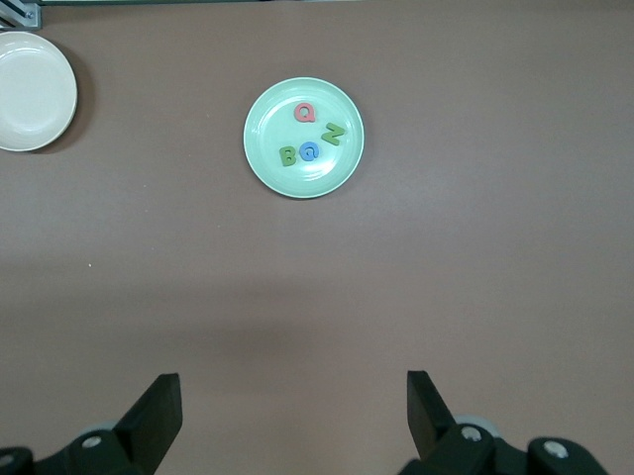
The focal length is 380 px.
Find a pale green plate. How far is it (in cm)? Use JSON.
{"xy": [272, 118], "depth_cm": 64.7}
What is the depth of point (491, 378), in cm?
65.9
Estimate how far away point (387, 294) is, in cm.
65.8
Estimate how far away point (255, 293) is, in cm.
66.5
